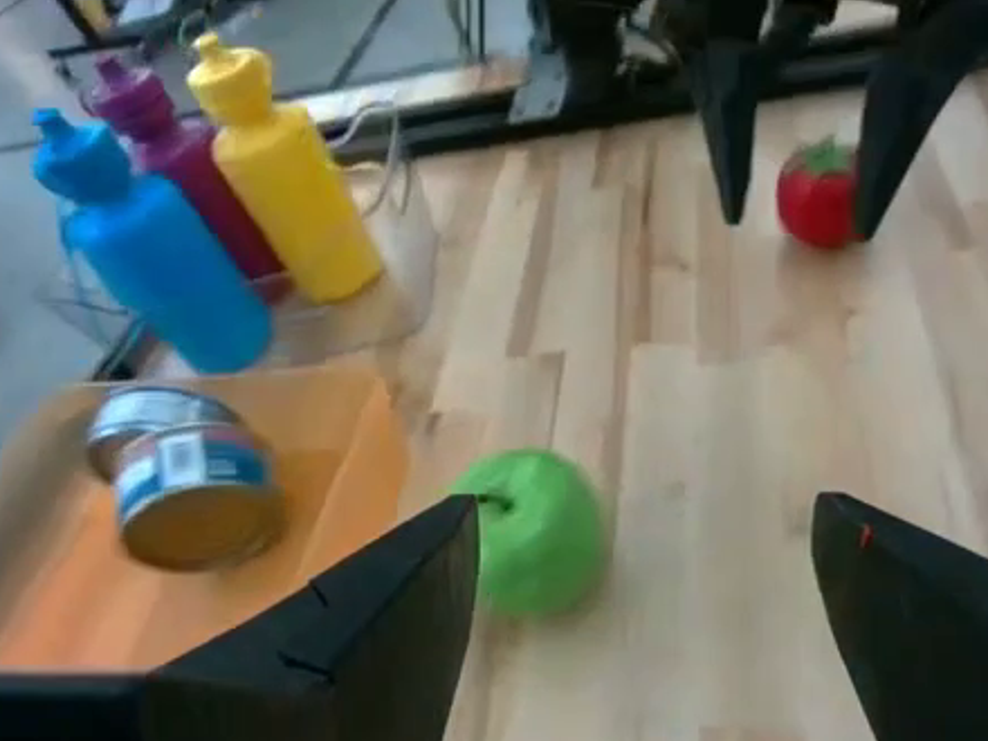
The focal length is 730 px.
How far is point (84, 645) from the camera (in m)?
0.416
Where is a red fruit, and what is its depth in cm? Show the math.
Pixel: (816, 196)
Opposite edges: (815, 142), (815, 248)
Span in pixels = 248 − 142 = 106 px
Real span ≈ 6.7 cm
Depth = focal length × real span / span in pixels = 730 × 6.7 / 106 = 46.1 cm
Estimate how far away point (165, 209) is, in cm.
46.8
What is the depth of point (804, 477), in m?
0.384
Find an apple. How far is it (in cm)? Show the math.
Pixel: (531, 528)
Opposite edges: (517, 450), (556, 614)
Span in pixels = √((556 − 517)² + (614 − 450)²) = 169 px
Real span ≈ 7.8 cm
Depth = focal length × real span / span in pixels = 730 × 7.8 / 169 = 33.7 cm
